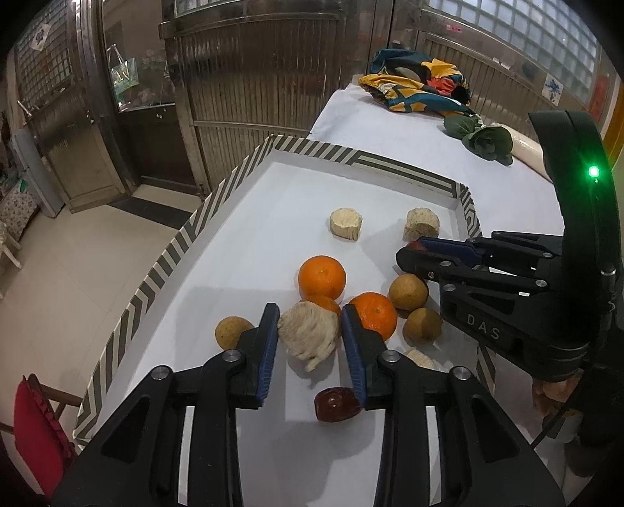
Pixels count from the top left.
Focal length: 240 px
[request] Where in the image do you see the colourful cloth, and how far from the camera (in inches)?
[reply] <417, 88>, 15.6 in
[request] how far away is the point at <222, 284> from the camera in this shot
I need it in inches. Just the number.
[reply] 6.7
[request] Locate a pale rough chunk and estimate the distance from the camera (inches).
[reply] <307, 335>, 4.2 in
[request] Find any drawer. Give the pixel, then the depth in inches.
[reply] not visible
